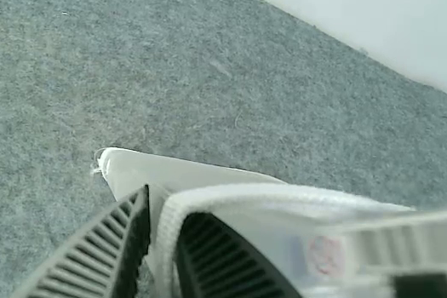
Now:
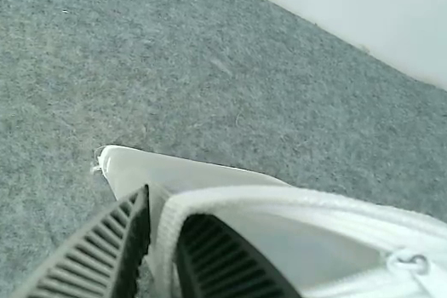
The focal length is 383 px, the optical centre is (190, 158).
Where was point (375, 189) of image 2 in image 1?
[374, 190]
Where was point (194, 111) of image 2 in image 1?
[193, 112]
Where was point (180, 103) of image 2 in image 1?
[179, 104]
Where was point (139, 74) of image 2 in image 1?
[138, 76]
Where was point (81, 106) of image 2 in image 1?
[80, 108]
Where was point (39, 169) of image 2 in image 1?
[39, 171]
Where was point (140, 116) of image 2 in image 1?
[140, 117]
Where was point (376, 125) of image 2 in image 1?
[375, 126]
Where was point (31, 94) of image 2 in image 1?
[31, 96]
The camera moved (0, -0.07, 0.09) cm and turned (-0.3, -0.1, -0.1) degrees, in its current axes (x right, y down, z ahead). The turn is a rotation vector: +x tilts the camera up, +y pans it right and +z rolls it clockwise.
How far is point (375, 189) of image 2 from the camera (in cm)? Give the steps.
Match in image 1: (374, 190)
Lens distortion: small
Without the rotation = (374, 190) rotated by (0.3, 0.1, 0.1) degrees = (375, 188)
Parallax in y = 188 - 189 = -1 px, too small to triangulate
Depth: about 43.9 cm
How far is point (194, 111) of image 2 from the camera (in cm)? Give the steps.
Match in image 1: (193, 112)
Lens distortion: small
Without the rotation = (193, 112) rotated by (0.3, 0.1, 0.1) degrees = (194, 110)
Parallax in y = 110 - 111 = -1 px, too small to triangulate
Depth: about 38.6 cm
